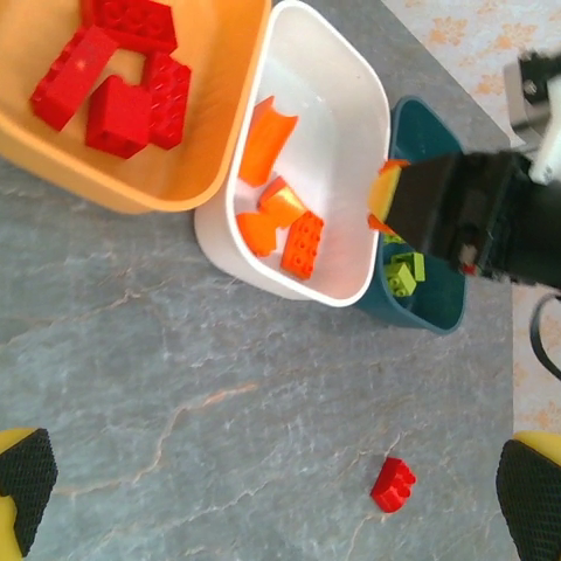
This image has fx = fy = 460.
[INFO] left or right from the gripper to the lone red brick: right
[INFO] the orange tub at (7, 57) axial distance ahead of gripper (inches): 9.7
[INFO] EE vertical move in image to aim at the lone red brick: down
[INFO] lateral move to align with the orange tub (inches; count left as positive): 6.7
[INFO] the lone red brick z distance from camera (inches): 18.6
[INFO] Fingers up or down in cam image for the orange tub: up
